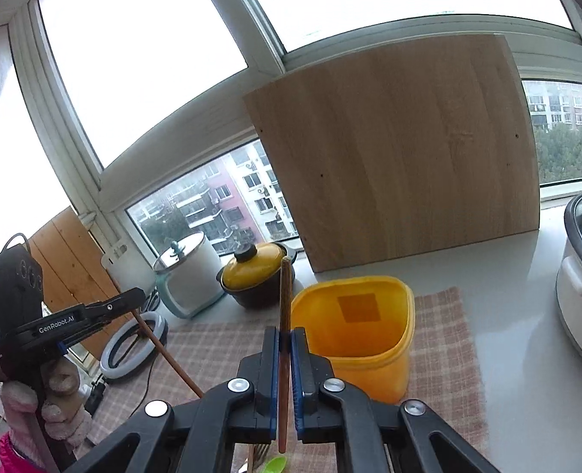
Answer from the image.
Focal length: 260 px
- the surface at (401,408) distance from the surface at (204,237): 0.649 meters.
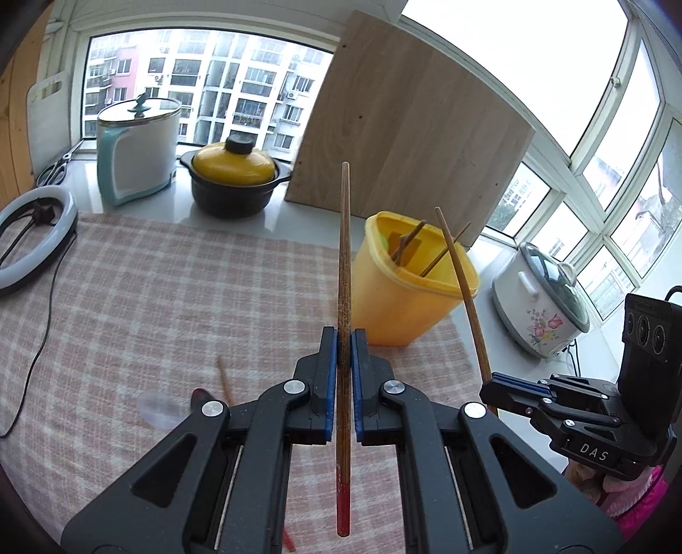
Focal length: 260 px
- the surface at (337,59) distance from the surface at (348,48): 0.029 meters.
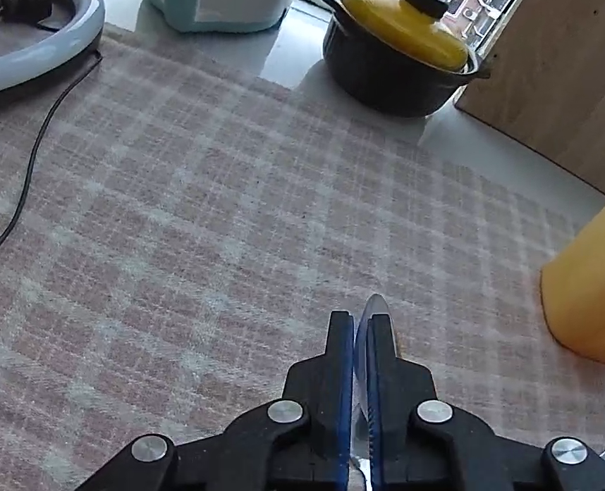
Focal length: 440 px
- the surface at (281,126) distance from the surface at (205,463): 0.307 meters.
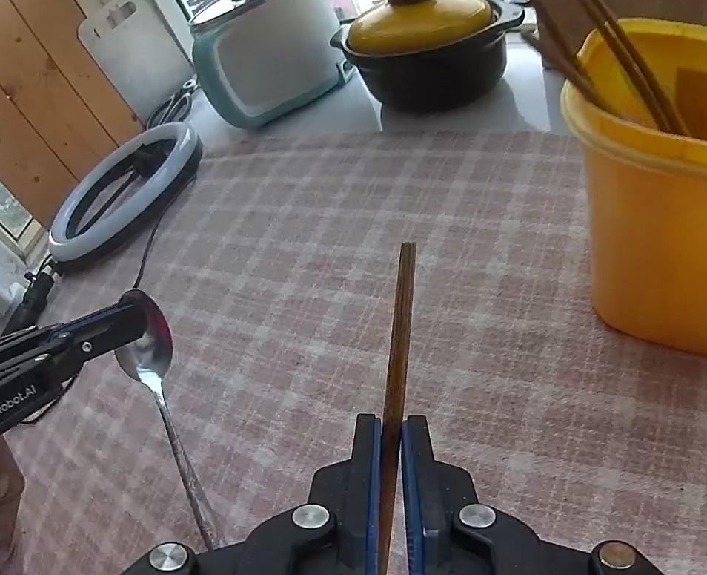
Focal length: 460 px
- the surface at (268,76) distance from the surface at (216,104): 0.066 meters.
